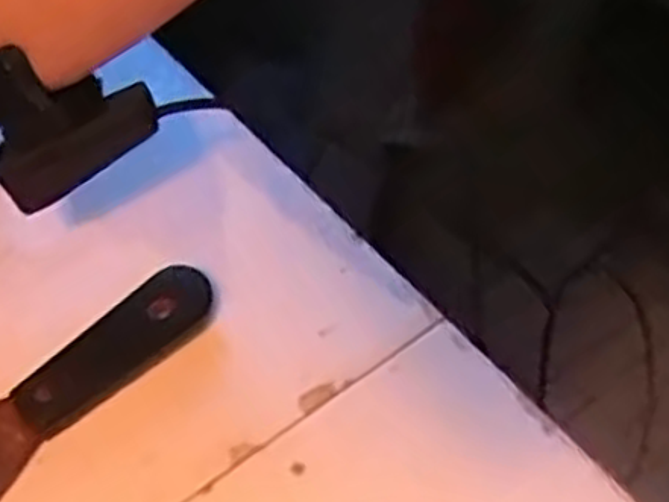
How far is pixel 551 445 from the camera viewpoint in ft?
1.491

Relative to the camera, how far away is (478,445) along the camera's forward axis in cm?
45.2

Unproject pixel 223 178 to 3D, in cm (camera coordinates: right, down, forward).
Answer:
(-6.0, -3.9, 52.8)

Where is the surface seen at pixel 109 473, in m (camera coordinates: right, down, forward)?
(-0.096, 0.095, 0.423)

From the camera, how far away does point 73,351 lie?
0.438 m

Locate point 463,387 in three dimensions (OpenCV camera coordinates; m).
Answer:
(0.056, 0.060, 0.466)

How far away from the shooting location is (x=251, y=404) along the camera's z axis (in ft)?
1.476

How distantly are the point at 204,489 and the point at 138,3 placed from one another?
8.16 inches

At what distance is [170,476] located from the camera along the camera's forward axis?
42.8 centimetres

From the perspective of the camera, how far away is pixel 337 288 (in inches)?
19.27

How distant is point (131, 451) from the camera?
0.430 metres

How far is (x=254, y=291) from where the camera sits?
0.485 metres

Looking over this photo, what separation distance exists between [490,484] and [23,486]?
0.645ft

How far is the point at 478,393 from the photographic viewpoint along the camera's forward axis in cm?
46.5
